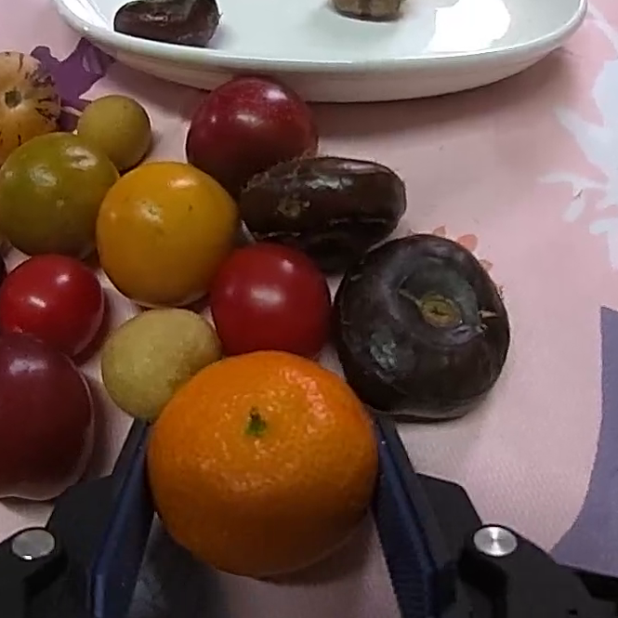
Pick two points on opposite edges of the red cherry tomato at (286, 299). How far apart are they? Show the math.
Physical size ≈ 2.8 cm
Edges: (210, 297), (330, 301)
Size in pixels = sqrt((330 - 210)^2 + (301 - 297)^2) = 120 px
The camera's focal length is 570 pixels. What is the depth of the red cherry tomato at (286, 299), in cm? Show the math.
Distance from the camera = focal length * physical size / size in pixels = 570 * 2.8 / 120 = 13.3 cm
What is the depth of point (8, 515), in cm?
12.3
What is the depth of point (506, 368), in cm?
14.1
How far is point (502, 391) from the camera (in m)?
0.137
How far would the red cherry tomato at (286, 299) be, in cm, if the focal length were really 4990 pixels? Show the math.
Distance from the camera = focal length * physical size / size in pixels = 4990 * 2.8 / 120 = 116.4 cm
